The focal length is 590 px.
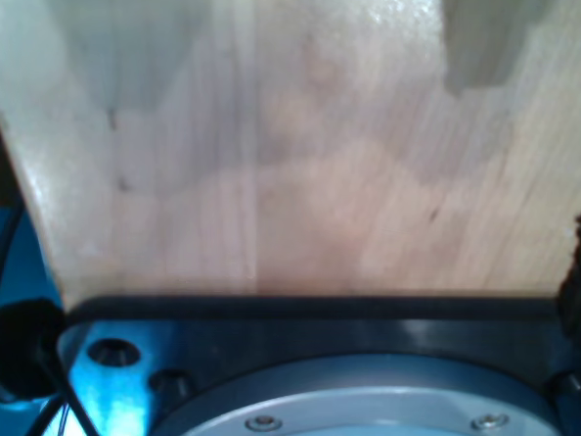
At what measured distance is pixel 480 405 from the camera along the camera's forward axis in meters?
0.139

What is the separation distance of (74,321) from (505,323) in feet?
0.317

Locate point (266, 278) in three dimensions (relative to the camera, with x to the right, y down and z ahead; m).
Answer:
(-0.005, 0.013, 0.131)

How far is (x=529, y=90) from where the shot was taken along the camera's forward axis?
10.0 cm

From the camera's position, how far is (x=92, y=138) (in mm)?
104

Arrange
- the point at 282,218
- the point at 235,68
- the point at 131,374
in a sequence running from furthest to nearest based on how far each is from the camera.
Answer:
the point at 131,374
the point at 282,218
the point at 235,68

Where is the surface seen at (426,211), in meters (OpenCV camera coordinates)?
(0.027, -0.001, 0.119)

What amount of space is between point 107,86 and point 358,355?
78 mm

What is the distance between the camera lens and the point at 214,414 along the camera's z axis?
0.135 m

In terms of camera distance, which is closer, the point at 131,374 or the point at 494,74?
the point at 494,74

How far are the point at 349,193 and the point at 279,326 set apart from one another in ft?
0.123

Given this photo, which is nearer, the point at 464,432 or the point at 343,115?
the point at 343,115

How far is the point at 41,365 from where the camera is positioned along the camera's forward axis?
144mm

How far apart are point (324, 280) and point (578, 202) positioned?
0.054 m

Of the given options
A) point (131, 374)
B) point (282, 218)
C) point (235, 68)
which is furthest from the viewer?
point (131, 374)

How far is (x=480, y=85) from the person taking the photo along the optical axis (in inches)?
3.91

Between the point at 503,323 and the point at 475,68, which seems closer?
the point at 475,68

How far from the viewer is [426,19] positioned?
0.298 ft

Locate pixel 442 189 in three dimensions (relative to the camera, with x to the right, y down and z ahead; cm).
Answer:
(2.9, -0.5, 11.5)

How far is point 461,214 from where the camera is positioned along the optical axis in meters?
0.119

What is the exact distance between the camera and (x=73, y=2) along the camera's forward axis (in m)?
0.087

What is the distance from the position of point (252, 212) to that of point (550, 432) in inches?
3.71

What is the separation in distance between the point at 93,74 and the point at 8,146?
0.023m
